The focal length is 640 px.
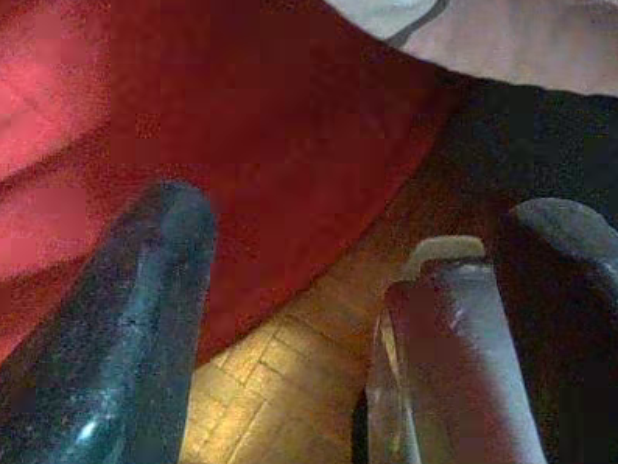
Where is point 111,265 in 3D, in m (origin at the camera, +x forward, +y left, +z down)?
(0.072, 0.023, 0.004)

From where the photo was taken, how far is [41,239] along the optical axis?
0.254 metres

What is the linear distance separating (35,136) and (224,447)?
0.413 m

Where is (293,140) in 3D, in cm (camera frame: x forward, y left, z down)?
(37.7, 1.0, -5.5)

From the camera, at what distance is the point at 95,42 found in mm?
196

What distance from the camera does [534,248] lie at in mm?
90

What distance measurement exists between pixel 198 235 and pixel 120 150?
0.582 feet

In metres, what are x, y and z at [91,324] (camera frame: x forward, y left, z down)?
(0.064, 0.022, 0.009)

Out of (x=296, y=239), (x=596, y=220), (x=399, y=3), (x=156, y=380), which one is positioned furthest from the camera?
(x=296, y=239)

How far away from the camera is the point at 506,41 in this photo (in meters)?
0.226

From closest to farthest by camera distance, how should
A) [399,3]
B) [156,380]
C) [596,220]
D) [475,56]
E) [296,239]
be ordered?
1. [156,380]
2. [596,220]
3. [399,3]
4. [475,56]
5. [296,239]

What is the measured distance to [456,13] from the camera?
0.214 metres

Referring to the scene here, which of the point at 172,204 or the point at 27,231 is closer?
the point at 172,204

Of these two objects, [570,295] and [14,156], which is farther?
[14,156]

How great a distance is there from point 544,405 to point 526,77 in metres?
0.189

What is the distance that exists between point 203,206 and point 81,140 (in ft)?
0.492

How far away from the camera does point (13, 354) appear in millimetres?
64

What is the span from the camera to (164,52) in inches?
8.87

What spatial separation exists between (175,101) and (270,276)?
0.265 meters

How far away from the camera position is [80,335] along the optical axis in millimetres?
63

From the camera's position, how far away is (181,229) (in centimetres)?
8.5

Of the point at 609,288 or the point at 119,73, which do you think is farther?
the point at 119,73

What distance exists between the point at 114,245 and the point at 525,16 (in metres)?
0.186
